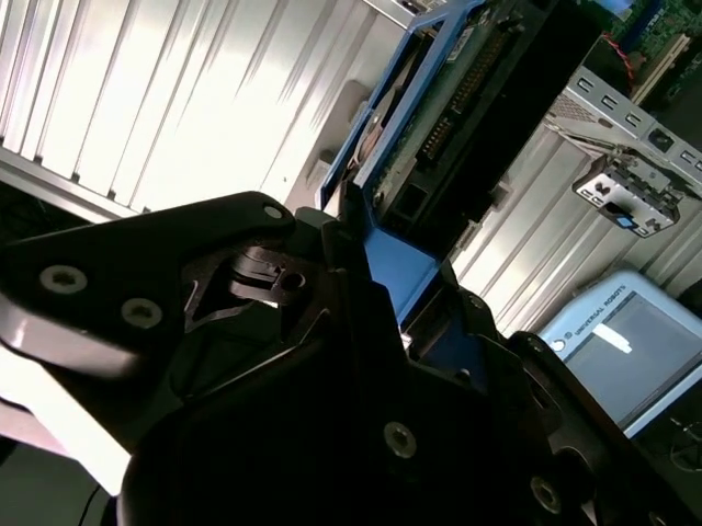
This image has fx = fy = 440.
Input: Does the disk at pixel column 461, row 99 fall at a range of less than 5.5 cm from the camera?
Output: nope
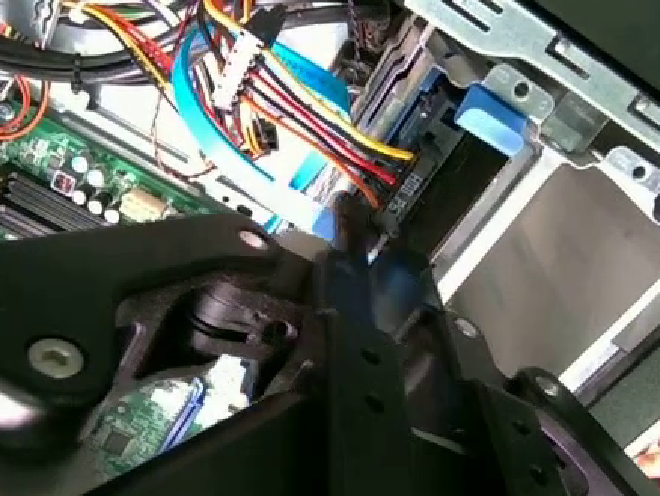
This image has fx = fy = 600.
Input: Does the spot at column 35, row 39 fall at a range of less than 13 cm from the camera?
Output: nope
